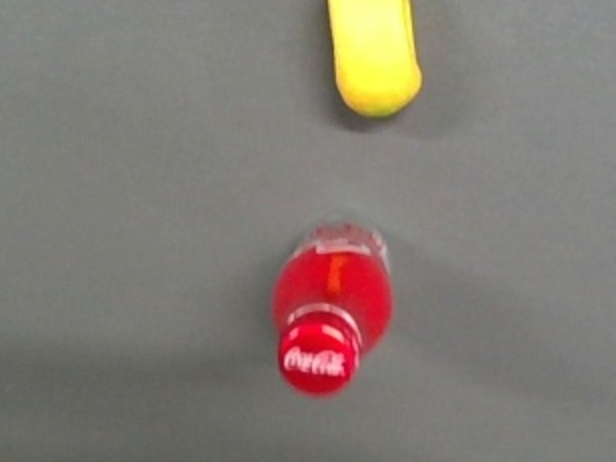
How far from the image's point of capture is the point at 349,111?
0.42m

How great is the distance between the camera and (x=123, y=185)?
17.24 inches

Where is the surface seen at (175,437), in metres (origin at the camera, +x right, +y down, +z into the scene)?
(-0.079, 0.124, 0.457)

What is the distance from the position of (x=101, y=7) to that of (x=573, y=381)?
0.34 meters

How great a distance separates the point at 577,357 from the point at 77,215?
29.7 cm

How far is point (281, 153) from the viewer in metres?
0.43

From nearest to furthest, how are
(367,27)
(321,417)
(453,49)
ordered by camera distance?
(367,27)
(453,49)
(321,417)

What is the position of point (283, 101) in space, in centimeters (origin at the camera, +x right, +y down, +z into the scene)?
(-1.3, -7.0, 42.6)

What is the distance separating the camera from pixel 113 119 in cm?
43.3

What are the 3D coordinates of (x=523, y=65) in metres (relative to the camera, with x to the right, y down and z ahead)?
(0.115, -0.088, 0.416)

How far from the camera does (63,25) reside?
1.404 ft

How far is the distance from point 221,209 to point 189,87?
0.223ft

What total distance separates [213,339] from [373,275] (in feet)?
0.52

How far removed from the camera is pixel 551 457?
17.50 inches

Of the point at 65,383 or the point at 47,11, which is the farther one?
the point at 65,383

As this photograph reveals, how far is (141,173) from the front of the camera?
436mm

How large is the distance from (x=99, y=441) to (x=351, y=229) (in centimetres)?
20.5

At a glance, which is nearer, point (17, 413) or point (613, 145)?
point (613, 145)

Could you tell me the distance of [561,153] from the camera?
0.42m

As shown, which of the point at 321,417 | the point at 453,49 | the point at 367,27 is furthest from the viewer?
the point at 321,417

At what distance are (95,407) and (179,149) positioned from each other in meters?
0.16

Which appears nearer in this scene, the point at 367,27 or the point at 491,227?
the point at 367,27

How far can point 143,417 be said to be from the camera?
456 mm
